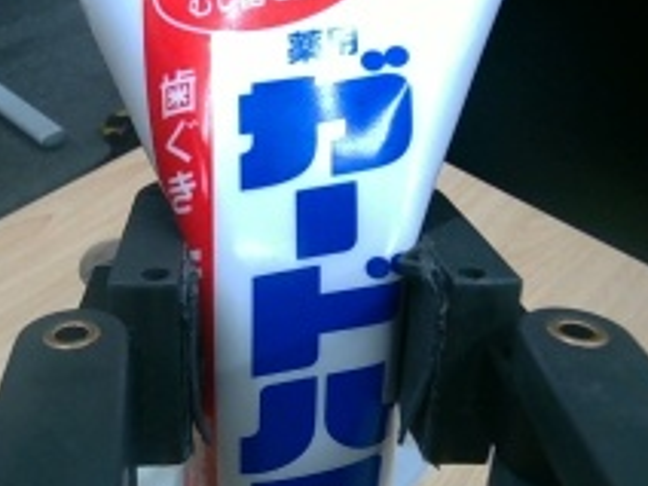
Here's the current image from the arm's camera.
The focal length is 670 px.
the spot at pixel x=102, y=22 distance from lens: 7.8 centimeters
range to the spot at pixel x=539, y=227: 48.4 centimeters
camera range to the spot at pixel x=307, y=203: 8.4 centimeters
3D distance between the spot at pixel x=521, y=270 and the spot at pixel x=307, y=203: 38.7 centimeters
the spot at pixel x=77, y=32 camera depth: 187.1 centimeters
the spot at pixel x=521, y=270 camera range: 44.9 centimeters
